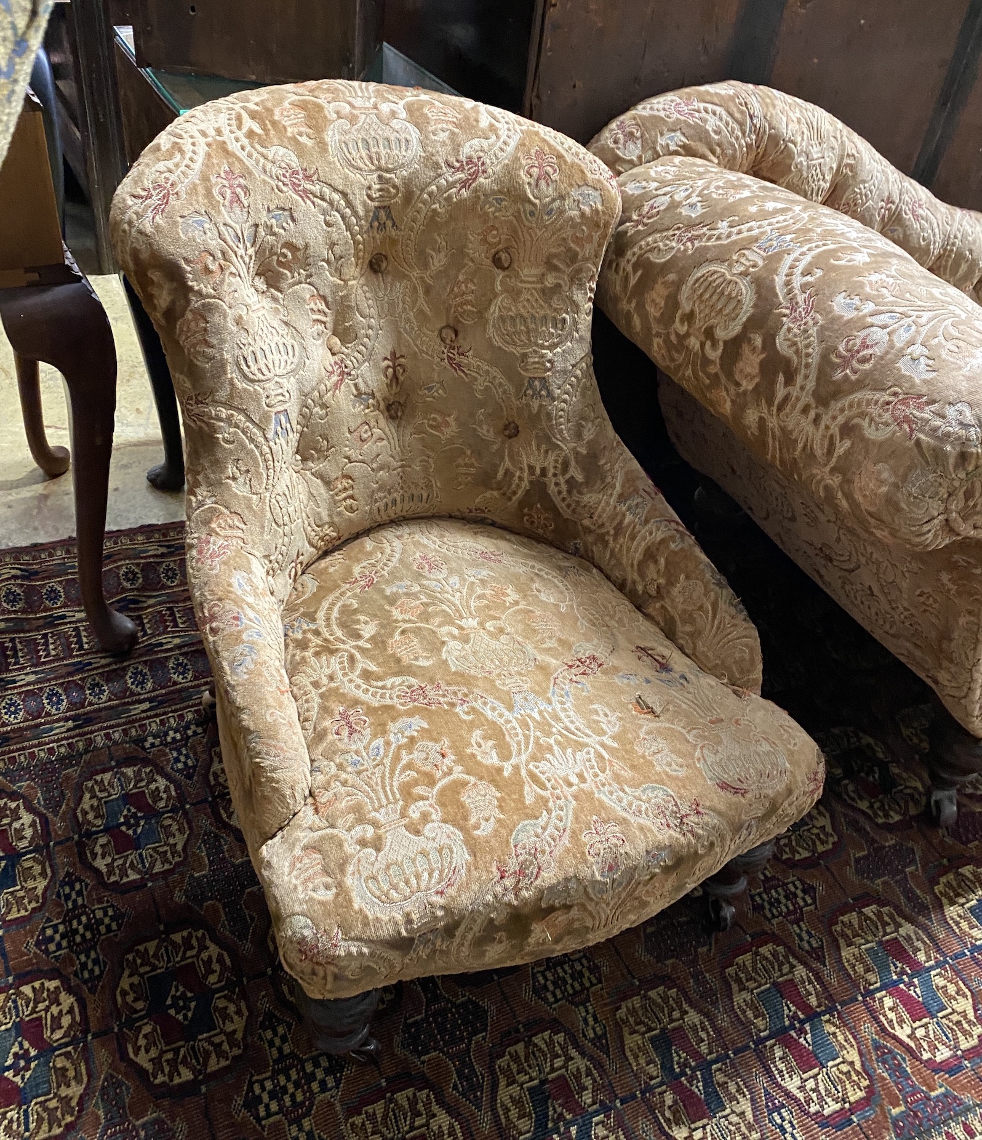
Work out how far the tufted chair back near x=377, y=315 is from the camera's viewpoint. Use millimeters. 1277 mm.
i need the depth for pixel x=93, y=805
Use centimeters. 146 cm.
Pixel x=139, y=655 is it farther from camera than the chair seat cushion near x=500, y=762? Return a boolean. True
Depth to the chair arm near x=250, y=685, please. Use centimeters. 108 cm.
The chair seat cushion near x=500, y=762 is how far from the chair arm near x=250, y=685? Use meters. 0.24 m.
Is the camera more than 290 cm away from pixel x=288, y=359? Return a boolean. False
